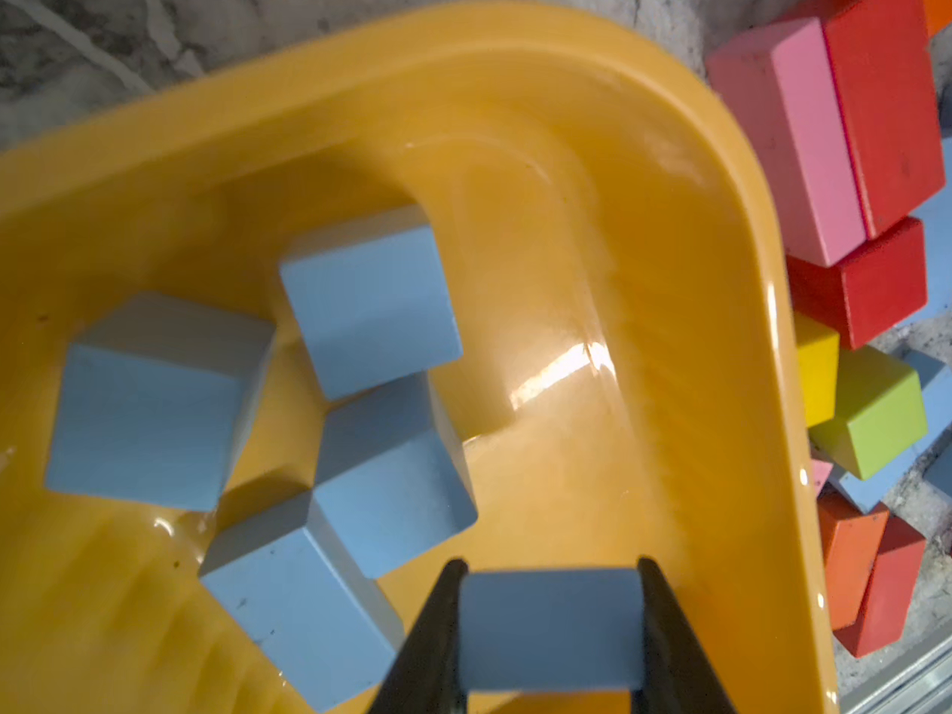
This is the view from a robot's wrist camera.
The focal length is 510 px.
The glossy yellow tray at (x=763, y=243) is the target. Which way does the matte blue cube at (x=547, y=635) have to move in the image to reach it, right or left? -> right
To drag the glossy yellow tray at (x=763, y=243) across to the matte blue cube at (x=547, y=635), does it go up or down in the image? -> down
